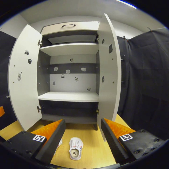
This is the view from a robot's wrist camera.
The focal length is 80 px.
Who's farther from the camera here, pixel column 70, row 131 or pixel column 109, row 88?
pixel column 70, row 131
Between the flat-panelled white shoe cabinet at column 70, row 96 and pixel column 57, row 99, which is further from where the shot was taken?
the flat-panelled white shoe cabinet at column 70, row 96
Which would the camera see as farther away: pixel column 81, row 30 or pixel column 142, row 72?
pixel column 142, row 72
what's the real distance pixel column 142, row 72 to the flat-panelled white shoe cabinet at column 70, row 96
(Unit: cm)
approximately 95.0 centimeters
